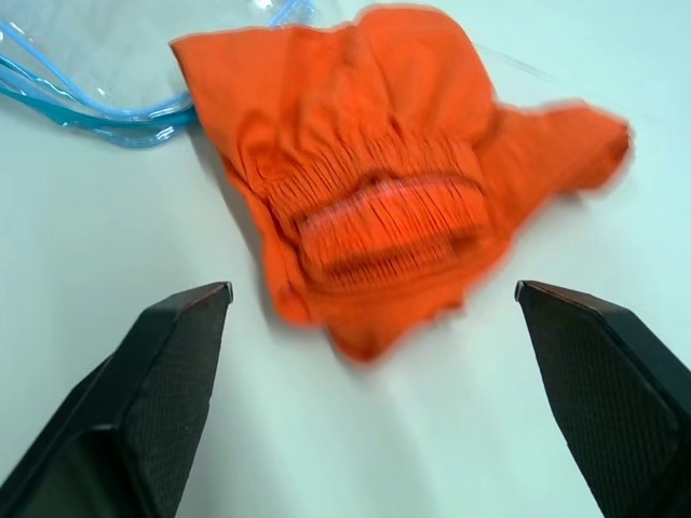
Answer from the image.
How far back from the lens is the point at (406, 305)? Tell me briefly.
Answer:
17.9 centimeters or so.
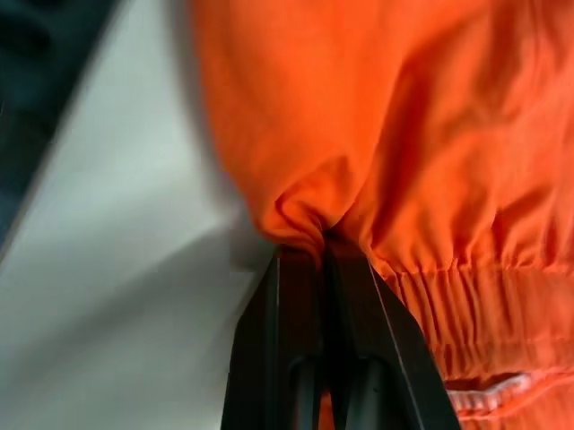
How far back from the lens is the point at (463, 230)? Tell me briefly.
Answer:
9.5 centimeters or so.
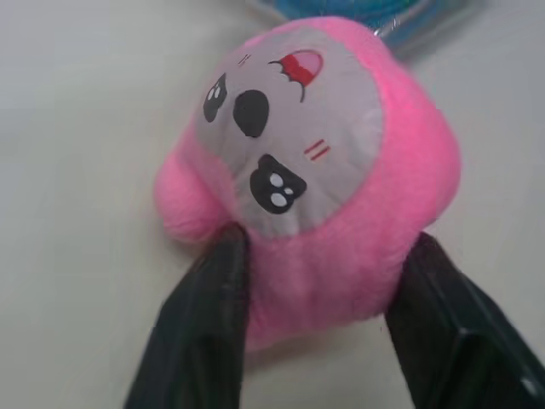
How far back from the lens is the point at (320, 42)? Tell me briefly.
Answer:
8.9 centimeters or so.
